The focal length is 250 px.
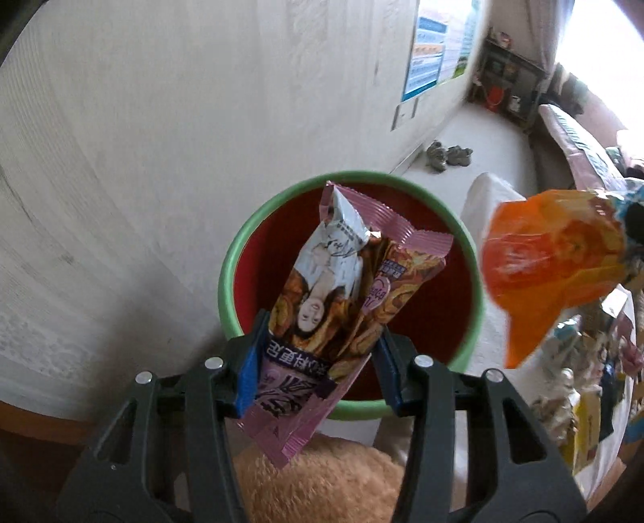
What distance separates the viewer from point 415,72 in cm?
55.1

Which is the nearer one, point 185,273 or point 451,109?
point 185,273

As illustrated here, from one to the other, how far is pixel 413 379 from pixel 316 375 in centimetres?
4.0

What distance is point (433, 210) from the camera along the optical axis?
238mm

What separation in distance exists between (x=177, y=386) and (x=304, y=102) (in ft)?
1.220

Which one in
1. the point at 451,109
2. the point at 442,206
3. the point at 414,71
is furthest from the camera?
the point at 451,109

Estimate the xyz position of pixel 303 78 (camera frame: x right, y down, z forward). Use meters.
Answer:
(-0.024, -0.245, 0.284)

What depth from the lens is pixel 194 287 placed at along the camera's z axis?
0.348m

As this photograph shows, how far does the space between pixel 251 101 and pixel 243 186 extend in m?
0.121

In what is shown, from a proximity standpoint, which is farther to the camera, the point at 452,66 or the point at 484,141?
the point at 484,141

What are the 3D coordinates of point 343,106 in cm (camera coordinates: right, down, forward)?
(4.2, -27.2, 40.0)

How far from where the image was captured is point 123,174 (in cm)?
17.1

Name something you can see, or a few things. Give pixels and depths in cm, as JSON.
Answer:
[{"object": "green-rimmed bin", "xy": [238, 257], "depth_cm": 21.5}, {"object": "pink snack wrapper", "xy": [342, 290], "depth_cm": 9.5}]

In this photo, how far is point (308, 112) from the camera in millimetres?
342

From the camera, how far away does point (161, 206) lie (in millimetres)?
231

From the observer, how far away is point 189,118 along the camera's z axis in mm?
199

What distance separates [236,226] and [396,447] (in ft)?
1.140

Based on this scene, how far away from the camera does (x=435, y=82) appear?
0.736 m
